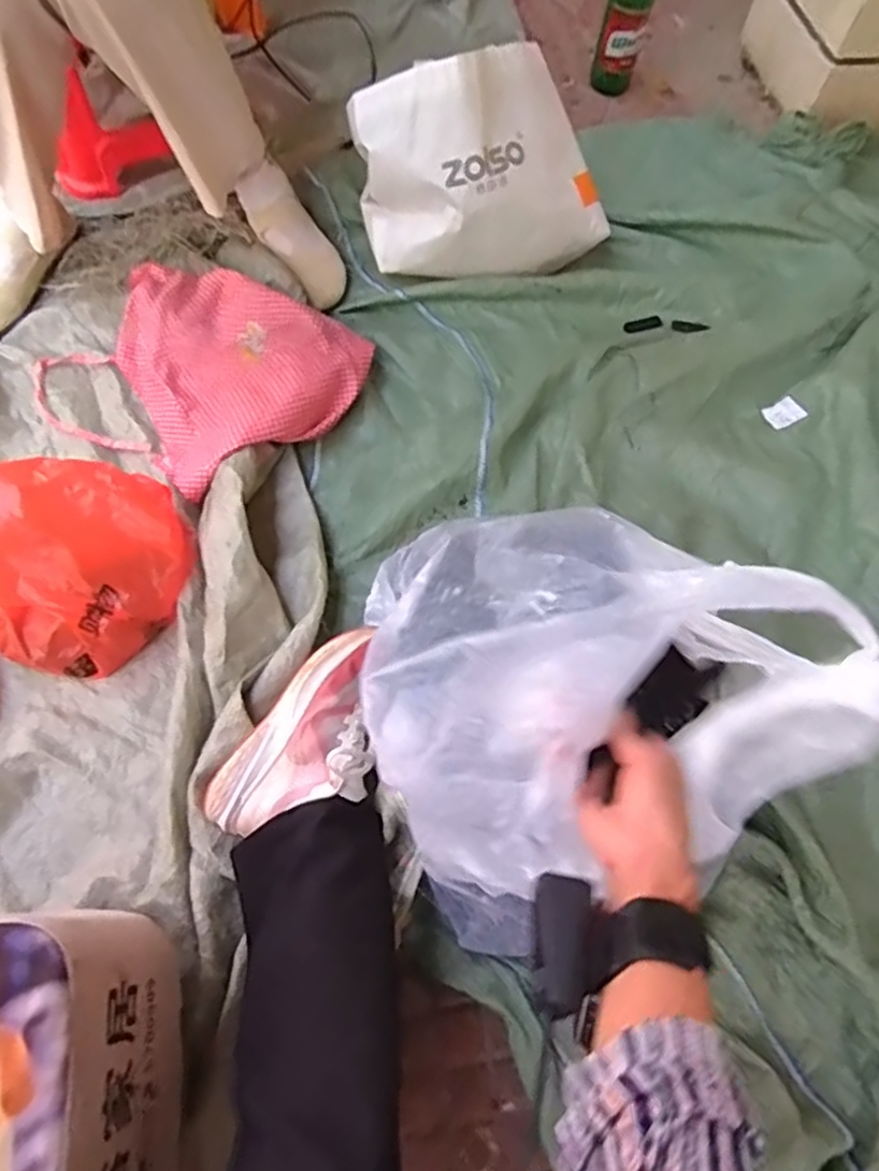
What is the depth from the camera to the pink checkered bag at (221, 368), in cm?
87.0
